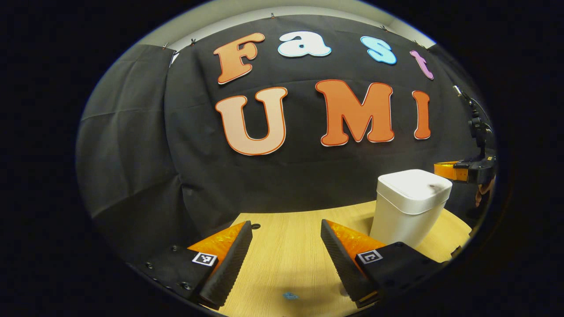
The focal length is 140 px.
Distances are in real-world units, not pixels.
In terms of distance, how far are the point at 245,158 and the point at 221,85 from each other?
1.356 ft

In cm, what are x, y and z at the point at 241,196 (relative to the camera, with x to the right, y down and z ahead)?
(-20.8, 19.9, 66.7)

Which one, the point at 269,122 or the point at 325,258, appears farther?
the point at 269,122

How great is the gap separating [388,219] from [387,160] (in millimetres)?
386

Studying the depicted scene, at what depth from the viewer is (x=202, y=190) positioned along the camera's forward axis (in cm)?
61.3

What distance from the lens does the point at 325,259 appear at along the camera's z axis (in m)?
0.340

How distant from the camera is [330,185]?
602 millimetres

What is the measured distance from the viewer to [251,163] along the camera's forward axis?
0.617 metres

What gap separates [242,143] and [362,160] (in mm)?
540

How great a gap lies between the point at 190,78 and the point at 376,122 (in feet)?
3.137

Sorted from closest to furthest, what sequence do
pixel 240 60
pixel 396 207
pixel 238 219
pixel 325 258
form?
1. pixel 396 207
2. pixel 325 258
3. pixel 240 60
4. pixel 238 219

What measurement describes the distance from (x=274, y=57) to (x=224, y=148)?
53.8 cm

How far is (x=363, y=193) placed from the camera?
60.0 cm

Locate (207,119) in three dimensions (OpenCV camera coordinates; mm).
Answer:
(-373, -237, 599)

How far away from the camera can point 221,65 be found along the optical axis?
48.6 centimetres

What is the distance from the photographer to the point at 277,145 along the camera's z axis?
57.8 centimetres

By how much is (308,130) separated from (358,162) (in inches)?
10.76

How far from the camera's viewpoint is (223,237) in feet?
0.342

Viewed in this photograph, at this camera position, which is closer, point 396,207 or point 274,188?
point 396,207

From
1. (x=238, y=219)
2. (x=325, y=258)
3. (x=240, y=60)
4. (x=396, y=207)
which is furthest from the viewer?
(x=238, y=219)

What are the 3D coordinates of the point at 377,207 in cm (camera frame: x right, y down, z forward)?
(29.8, 16.3, 34.7)

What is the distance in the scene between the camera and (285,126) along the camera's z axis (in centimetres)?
54.9

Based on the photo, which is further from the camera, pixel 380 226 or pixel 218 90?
pixel 218 90
